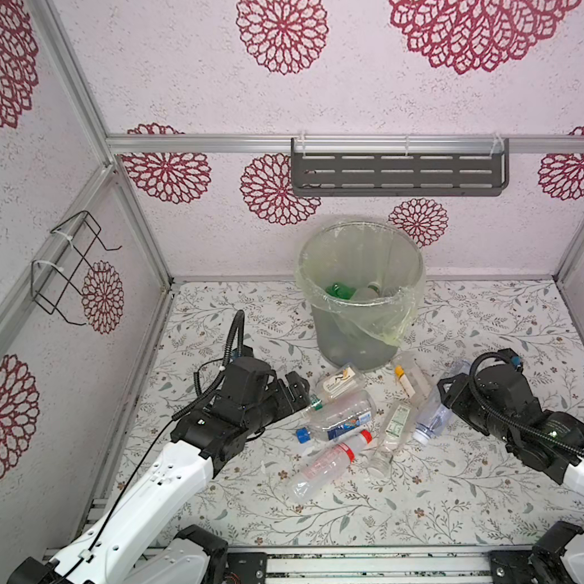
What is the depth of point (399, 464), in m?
0.885
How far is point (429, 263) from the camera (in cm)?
125.6
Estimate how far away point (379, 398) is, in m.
0.992
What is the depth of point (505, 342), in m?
1.097
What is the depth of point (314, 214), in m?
1.118
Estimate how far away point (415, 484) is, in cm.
86.2
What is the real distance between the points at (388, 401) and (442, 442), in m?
0.149
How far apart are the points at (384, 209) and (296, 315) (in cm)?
37.3
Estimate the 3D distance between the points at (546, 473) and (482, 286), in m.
0.739
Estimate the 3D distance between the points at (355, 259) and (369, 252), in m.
0.037
